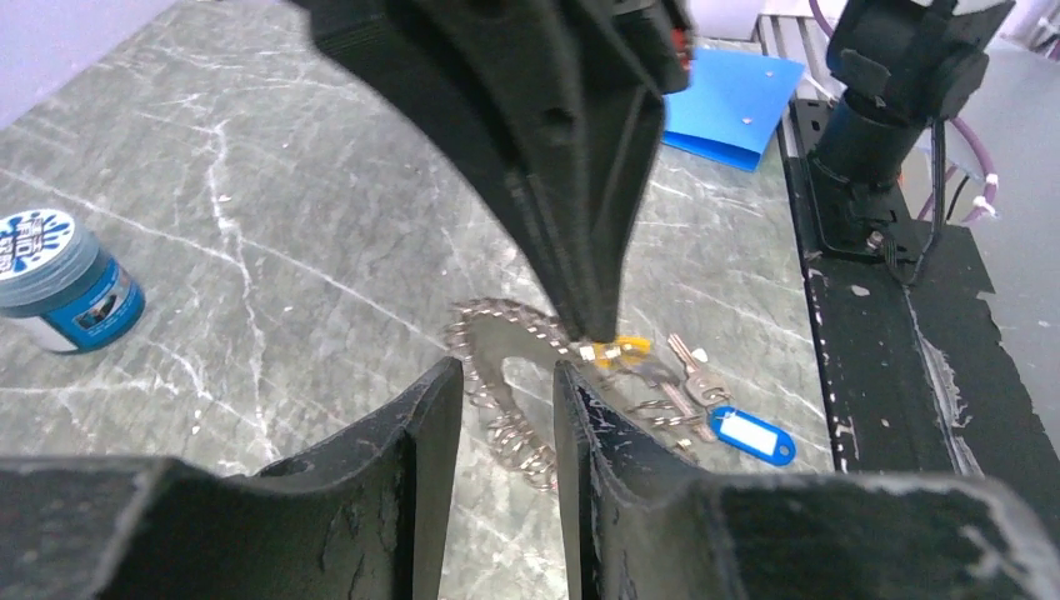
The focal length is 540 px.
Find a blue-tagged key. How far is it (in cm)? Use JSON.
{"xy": [745, 431], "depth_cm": 30.4}
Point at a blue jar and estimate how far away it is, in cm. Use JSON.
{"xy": [71, 296], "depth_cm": 31.5}
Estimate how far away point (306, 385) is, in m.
0.328
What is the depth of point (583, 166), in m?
0.133
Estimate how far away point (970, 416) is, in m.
0.307
